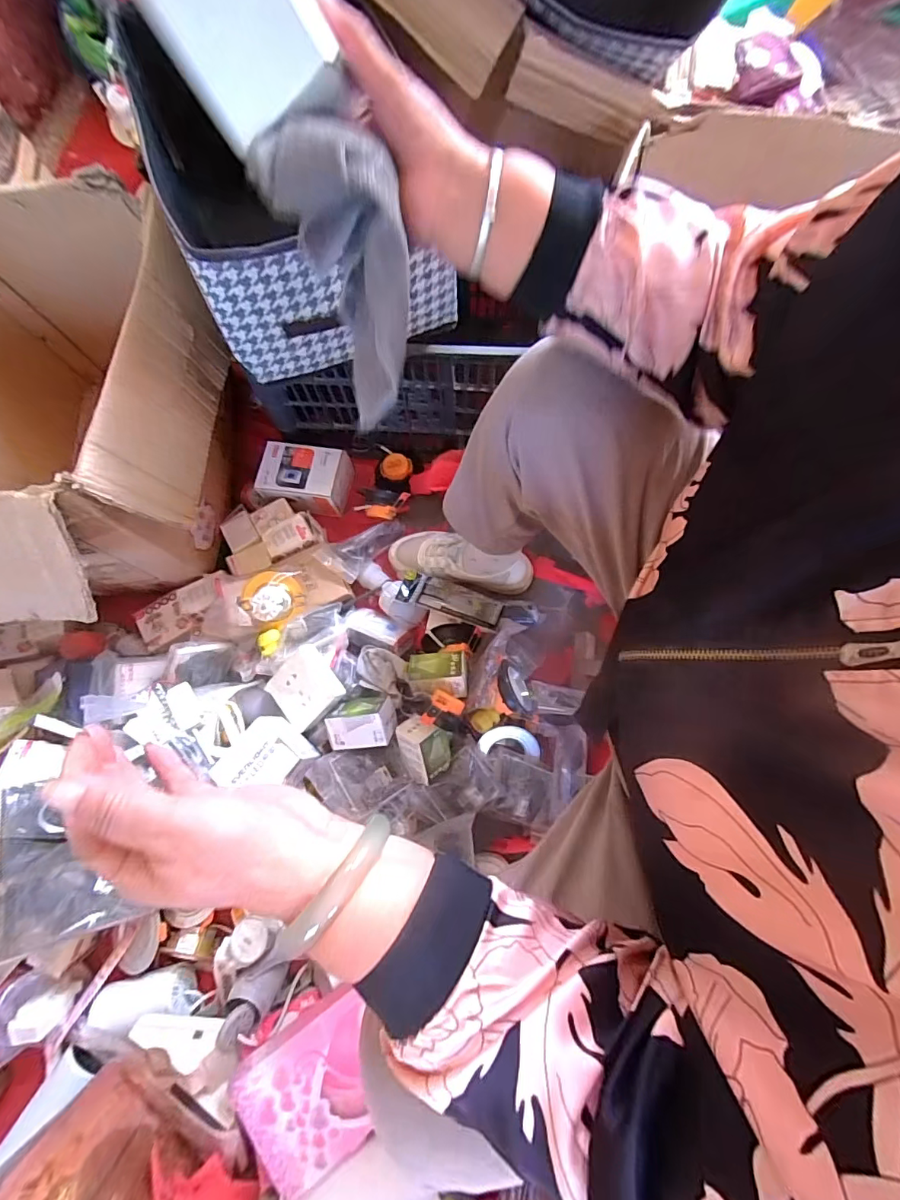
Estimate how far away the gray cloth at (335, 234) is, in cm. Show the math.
Edges: (269, 130), (392, 410)
Actual size ≈ 20.0 cm
Apparent size = √((392 - 269)² + (410 - 130)²) = 306 px
Focal length ≈ 480 px
Depth = focal length × actual size / apparent size = 480 × 20.0 / 306 = 31.4 cm
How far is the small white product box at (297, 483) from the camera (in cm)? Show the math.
Edges: (259, 465), (351, 488)
Actual size ≈ 16.8 cm
Apparent size = √((351 - 259)² + (488 - 465)²) = 95 px
Depth = focal length × actual size / apparent size = 480 × 16.8 / 95 = 84.9 cm
